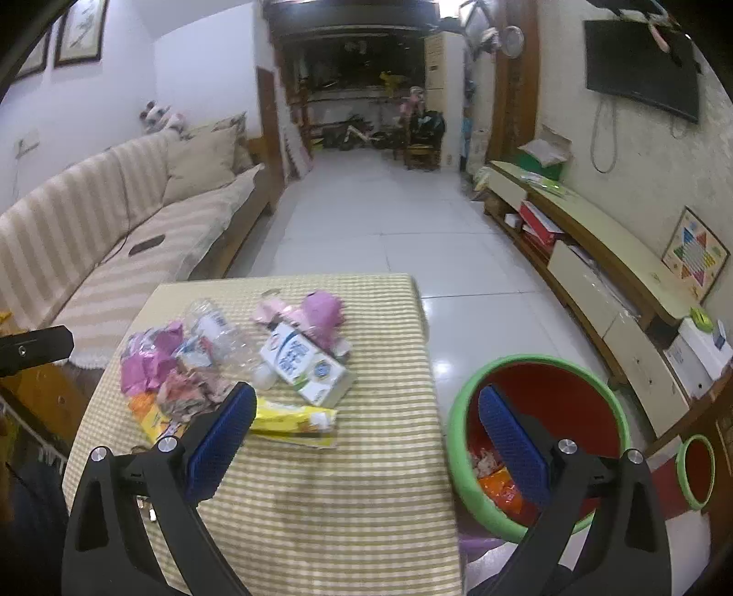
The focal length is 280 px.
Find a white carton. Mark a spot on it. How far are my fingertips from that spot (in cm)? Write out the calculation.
Where the fingertips would meet: pixel (369, 386), depth ~ 12.9 cm
White carton: pixel (321, 379), depth ~ 28.9 cm
Forward = object depth - fingertip depth = 28.9 - 12.9 = 16.0 cm
Right of the fingertips ~ -4.9 cm
Down from the fingertips ~ 3.8 cm
Distance = sqrt(forward**2 + right**2 + down**2) = sqrt(16.0**2 + (-4.9)**2 + 3.8**2) = 17.2 cm
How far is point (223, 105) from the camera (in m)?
1.372
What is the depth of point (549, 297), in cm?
114.1
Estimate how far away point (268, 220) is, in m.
1.820
